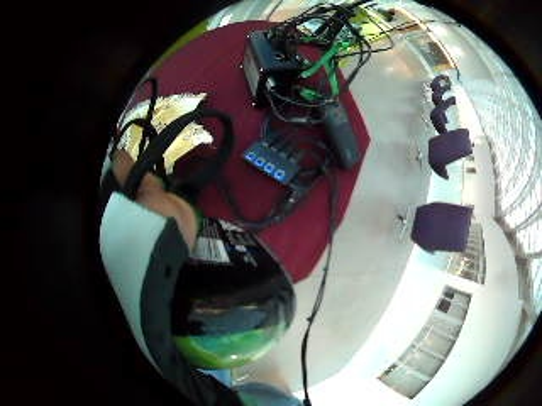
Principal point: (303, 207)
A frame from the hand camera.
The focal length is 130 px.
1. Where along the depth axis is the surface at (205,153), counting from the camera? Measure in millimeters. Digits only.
177
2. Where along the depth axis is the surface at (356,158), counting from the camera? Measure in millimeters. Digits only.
258
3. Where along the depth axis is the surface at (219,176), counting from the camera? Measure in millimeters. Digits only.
194
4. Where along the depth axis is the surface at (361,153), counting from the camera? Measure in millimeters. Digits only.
296
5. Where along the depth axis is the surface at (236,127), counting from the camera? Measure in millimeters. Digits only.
194
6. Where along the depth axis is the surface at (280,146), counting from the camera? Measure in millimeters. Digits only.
204
